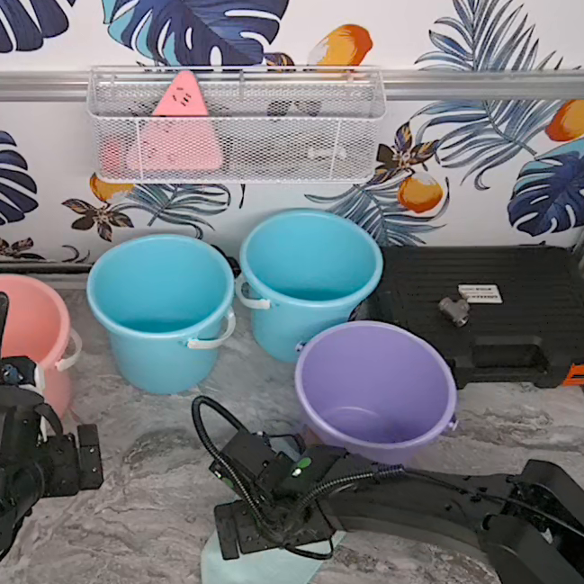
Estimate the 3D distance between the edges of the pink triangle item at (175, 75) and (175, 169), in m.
0.125
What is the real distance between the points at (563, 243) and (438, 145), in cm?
34.4
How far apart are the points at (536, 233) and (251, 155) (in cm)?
60.8
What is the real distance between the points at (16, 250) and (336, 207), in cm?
60.3
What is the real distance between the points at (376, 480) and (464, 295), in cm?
61.9
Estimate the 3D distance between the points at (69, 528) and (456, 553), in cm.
56.7
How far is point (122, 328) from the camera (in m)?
0.934
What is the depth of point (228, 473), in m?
0.740
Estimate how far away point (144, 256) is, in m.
1.028
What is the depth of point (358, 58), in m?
0.935
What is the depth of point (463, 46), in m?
0.922
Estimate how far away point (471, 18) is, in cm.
89.2
